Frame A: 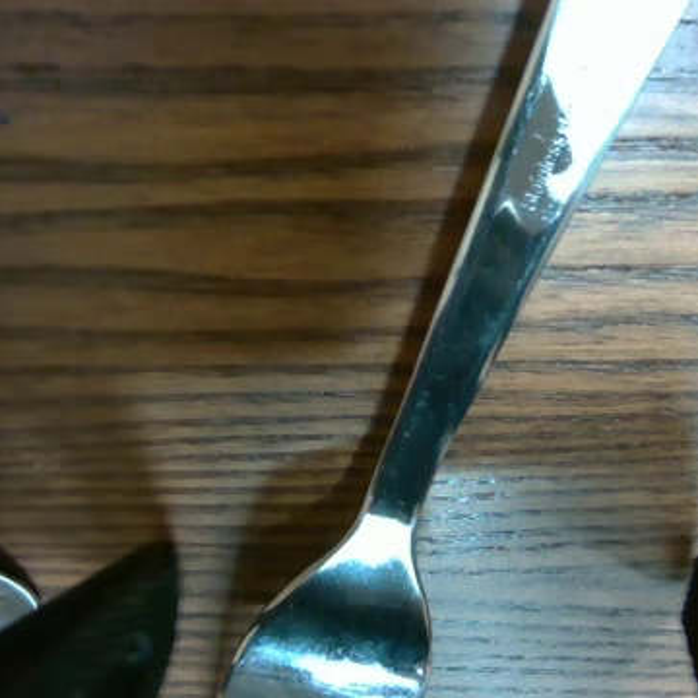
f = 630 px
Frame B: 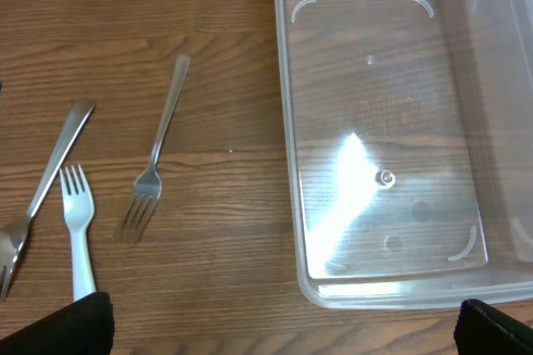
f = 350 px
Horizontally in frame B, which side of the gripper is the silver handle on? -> Left
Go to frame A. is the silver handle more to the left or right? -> Right
